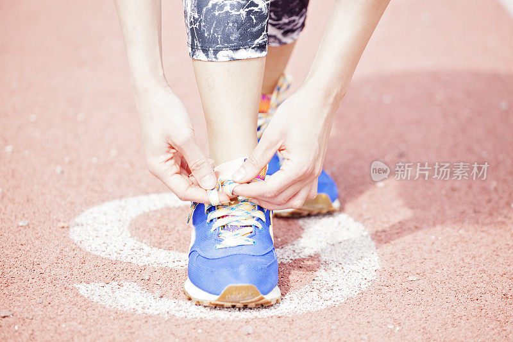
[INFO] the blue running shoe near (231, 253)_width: 9 cm
